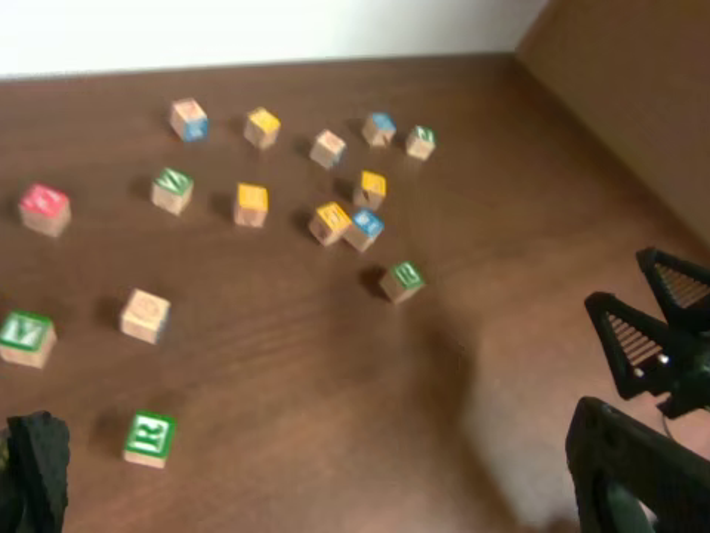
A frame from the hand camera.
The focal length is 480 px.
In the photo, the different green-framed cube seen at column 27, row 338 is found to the left of the gripper.
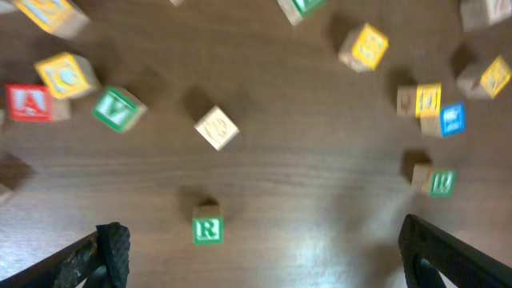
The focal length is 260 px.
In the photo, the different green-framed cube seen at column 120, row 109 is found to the left of the gripper.
